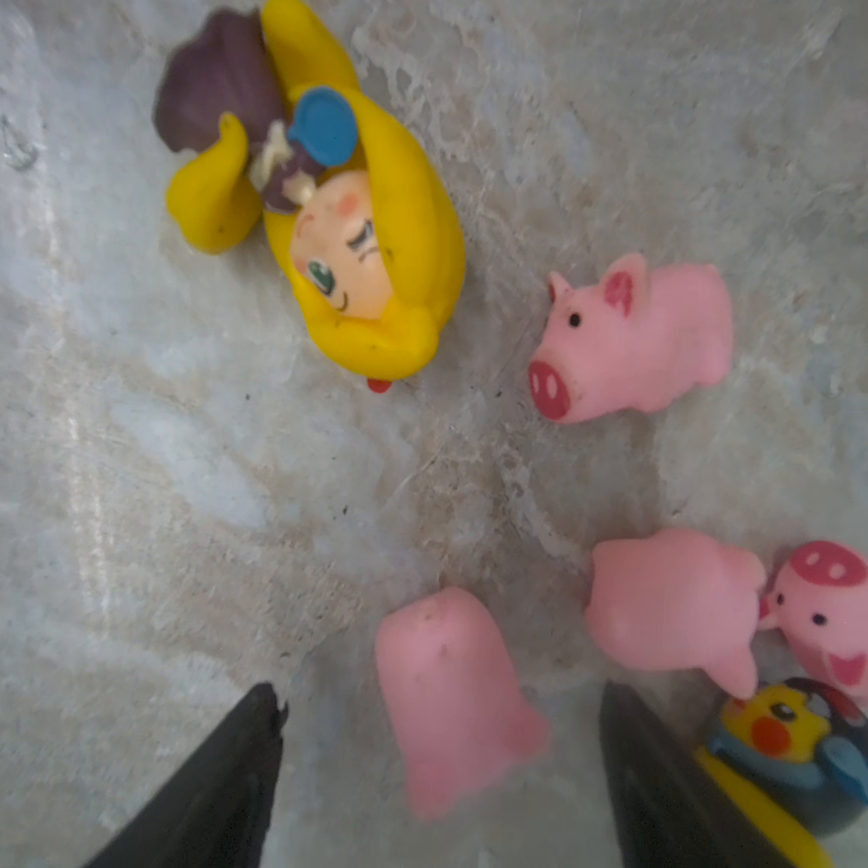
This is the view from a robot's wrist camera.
**Is it wrong to say the yellow-haired doll isn't to the left of the toy?**
Yes

**Rotate this picture by 180°. Which side is the toy on relative to the yellow-haired doll, right or left?**
Left

